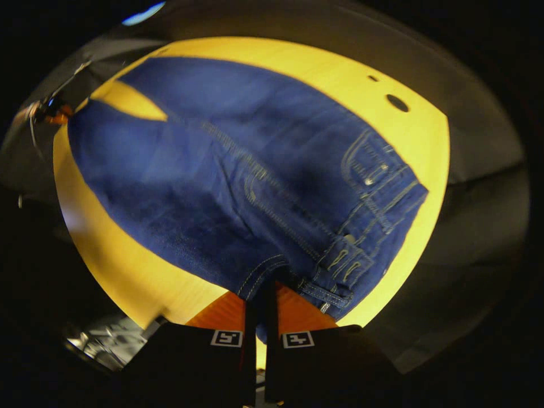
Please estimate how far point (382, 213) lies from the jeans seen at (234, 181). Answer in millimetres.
163 millimetres
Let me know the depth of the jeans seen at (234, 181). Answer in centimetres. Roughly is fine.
18 centimetres
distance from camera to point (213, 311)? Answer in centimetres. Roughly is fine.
8 centimetres
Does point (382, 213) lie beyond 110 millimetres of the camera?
yes
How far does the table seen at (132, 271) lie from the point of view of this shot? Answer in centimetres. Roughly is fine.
18 centimetres
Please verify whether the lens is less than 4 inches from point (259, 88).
no
